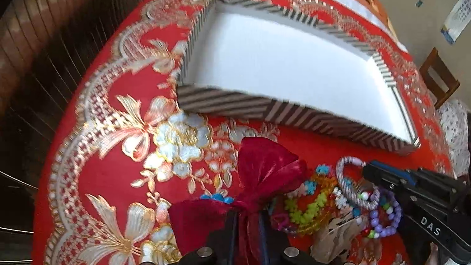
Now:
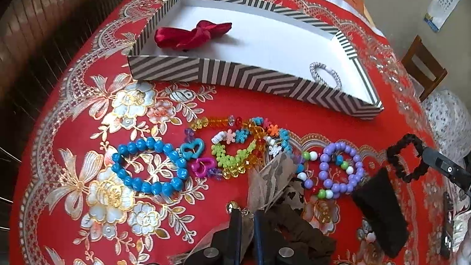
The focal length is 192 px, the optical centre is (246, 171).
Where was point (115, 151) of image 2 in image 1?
[170, 205]
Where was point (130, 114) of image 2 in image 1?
[182, 157]
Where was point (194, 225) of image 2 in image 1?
out of view
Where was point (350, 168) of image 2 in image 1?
[390, 208]
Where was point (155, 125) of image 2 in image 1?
[218, 174]
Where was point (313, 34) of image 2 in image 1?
[352, 55]
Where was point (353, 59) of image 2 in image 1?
[392, 87]
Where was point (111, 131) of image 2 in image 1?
[159, 179]
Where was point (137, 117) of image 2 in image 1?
[193, 162]
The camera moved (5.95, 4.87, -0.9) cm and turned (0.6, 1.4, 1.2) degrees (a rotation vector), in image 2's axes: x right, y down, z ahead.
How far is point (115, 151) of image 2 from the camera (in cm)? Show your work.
Same point in image 1: (170, 205)
Lens distortion: too large to triangulate
Estimated depth ≈ 14.8 cm
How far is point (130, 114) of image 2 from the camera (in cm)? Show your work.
Same point in image 1: (182, 157)
Lens distortion: too large to triangulate
Estimated depth ≈ 16.2 cm
